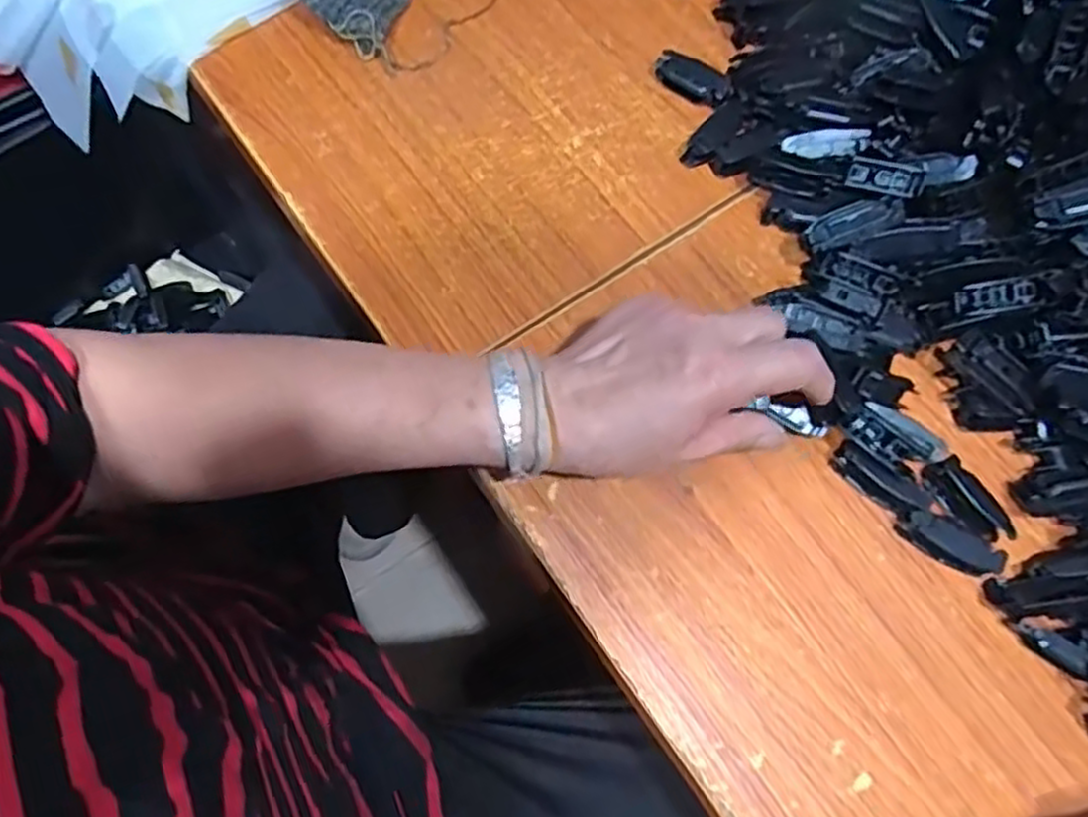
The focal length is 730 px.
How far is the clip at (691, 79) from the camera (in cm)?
45.6
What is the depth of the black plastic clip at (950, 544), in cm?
37.2
